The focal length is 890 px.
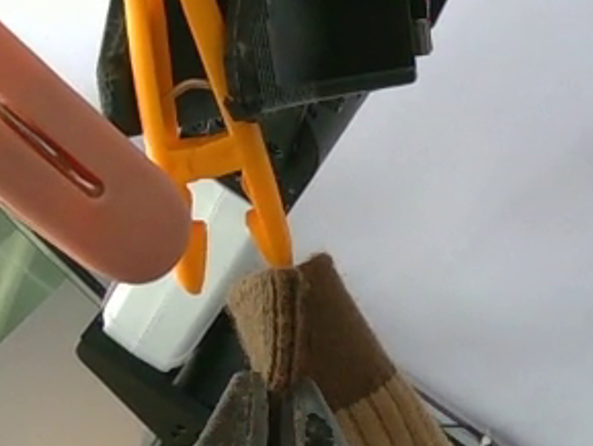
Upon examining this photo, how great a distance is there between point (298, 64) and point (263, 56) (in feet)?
0.067

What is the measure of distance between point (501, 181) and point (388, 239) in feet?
0.417

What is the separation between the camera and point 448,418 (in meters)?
0.919

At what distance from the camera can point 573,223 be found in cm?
75.7

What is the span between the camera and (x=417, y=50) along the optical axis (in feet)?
0.738

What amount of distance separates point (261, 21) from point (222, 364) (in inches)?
15.87

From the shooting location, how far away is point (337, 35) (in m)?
0.198

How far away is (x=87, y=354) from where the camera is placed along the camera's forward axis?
0.526 m

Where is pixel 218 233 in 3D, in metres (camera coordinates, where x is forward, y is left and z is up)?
(0.418, 0.037, -0.005)

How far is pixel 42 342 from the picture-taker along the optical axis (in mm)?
2668

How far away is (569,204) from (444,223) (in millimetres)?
113

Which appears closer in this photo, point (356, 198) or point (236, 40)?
point (236, 40)

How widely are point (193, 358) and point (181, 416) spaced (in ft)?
0.119

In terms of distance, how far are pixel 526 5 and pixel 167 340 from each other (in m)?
0.378

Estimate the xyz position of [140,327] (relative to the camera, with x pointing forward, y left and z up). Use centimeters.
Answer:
(50.8, 9.0, -6.1)

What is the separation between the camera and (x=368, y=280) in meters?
0.877

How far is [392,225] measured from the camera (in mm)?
829

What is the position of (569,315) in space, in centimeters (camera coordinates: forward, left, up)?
(80.7, -24.8, -8.5)

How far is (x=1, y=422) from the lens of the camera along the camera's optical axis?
2.506m
